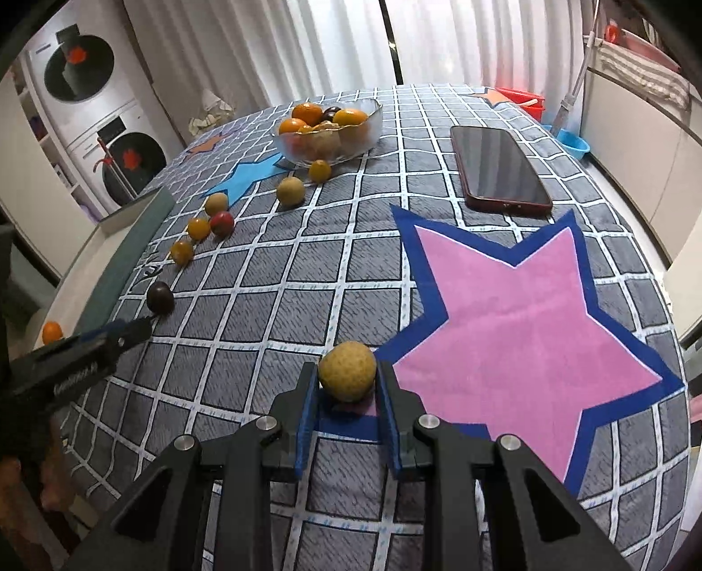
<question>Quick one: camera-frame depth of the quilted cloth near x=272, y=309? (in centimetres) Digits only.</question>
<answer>16.4</answer>
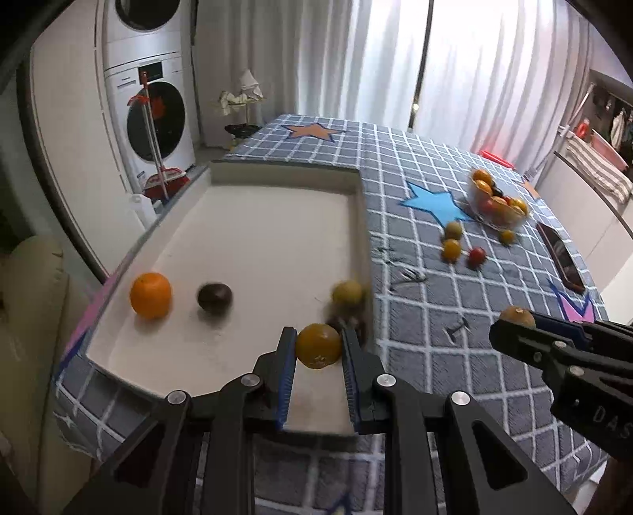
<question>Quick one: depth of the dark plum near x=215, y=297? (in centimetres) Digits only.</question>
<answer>16.5</answer>
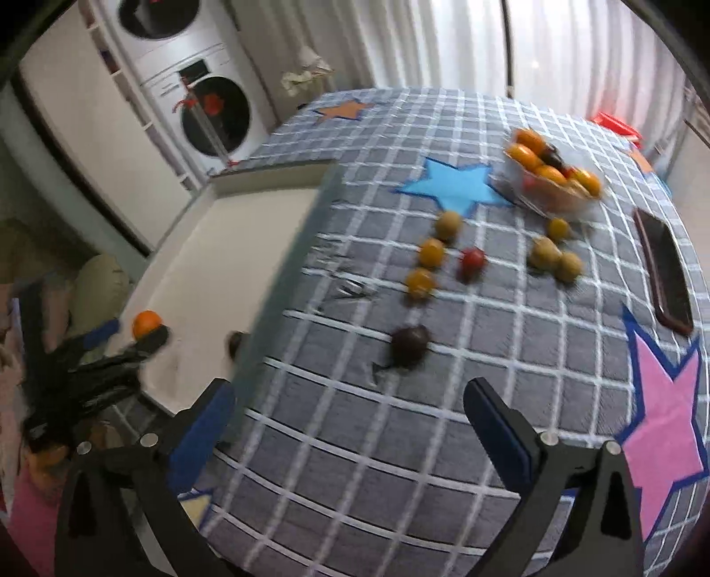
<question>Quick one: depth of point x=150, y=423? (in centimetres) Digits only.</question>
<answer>18.9</answer>
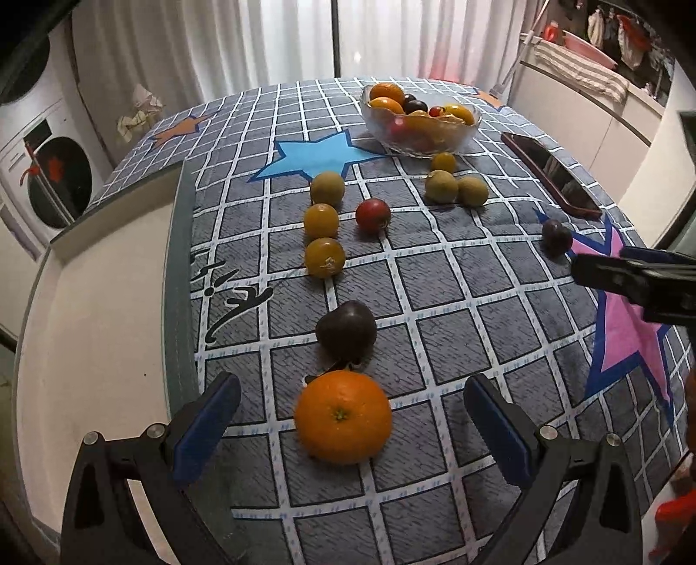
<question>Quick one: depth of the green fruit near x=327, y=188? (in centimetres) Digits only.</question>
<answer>17.5</answer>
